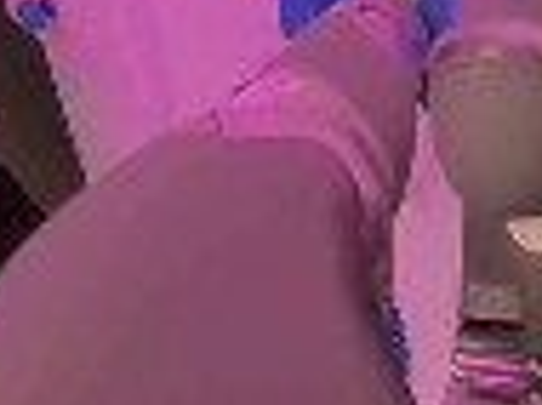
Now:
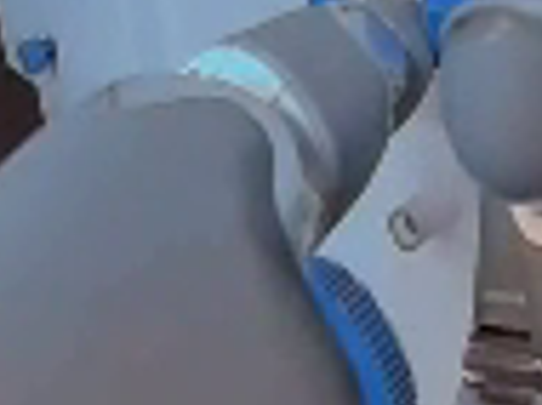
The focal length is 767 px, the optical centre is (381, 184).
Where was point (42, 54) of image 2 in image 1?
[42, 11]
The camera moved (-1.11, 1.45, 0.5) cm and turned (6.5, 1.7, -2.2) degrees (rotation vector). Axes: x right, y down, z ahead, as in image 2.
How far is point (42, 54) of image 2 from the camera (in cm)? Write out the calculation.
Match in image 1: (42, 11)
Lens distortion: too large to triangulate
Depth by eye ≈ 30.1 cm
